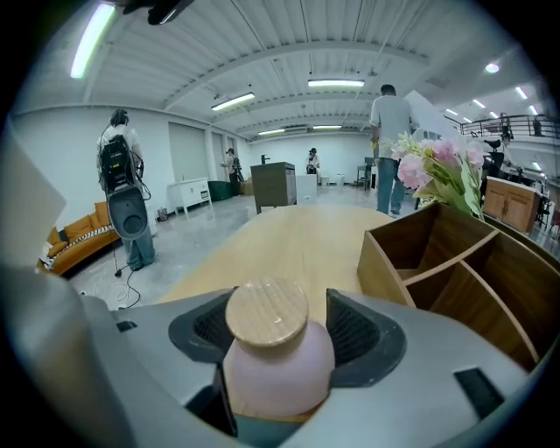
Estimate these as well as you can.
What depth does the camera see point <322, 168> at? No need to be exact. Roughly 562 cm from the viewpoint.
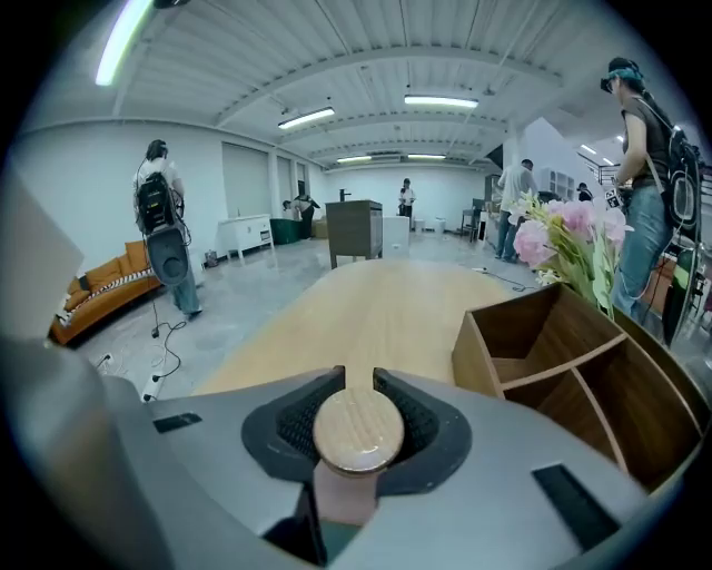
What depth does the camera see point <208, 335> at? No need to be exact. Roughly 88 cm from the viewpoint.
